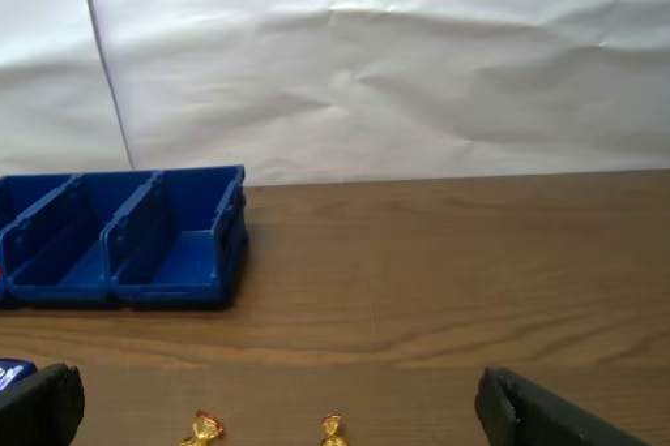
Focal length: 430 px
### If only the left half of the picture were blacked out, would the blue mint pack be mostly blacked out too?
yes

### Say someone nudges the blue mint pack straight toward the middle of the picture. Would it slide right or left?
right

